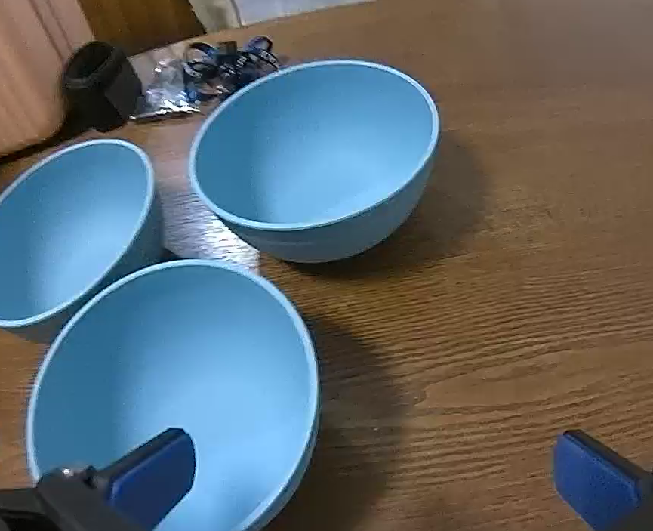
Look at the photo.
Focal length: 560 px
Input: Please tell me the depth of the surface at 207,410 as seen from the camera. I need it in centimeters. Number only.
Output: 29.9
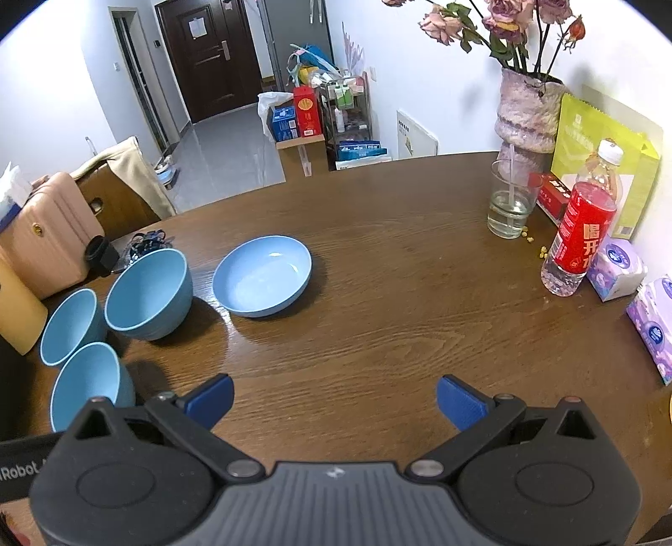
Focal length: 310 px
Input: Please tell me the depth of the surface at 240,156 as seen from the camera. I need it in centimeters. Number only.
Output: 258.2
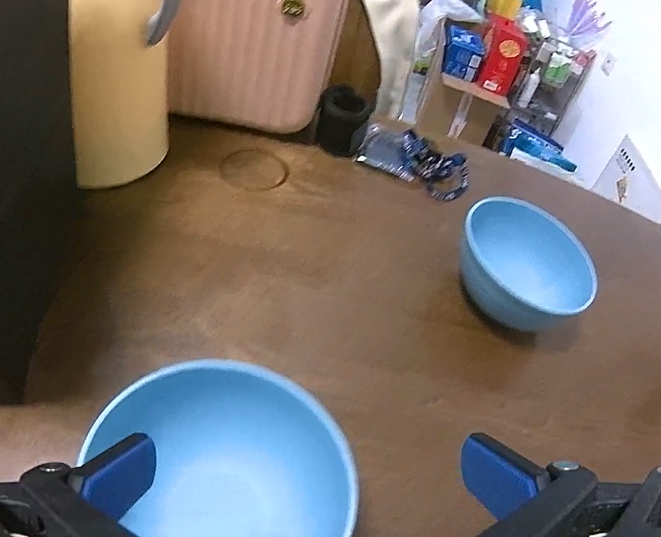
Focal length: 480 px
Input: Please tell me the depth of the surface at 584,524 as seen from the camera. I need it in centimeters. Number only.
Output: 7.9
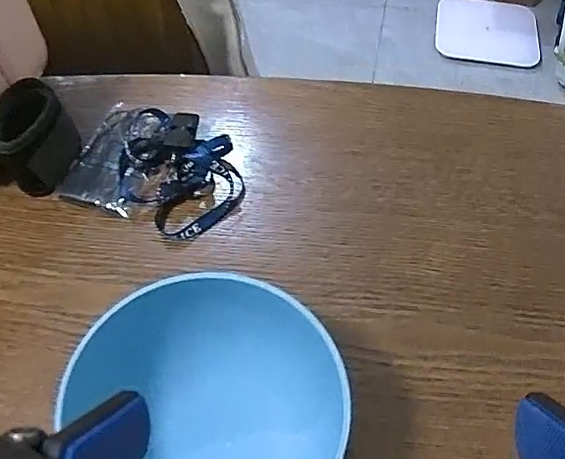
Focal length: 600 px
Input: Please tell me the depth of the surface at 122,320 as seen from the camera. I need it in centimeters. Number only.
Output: 31.5
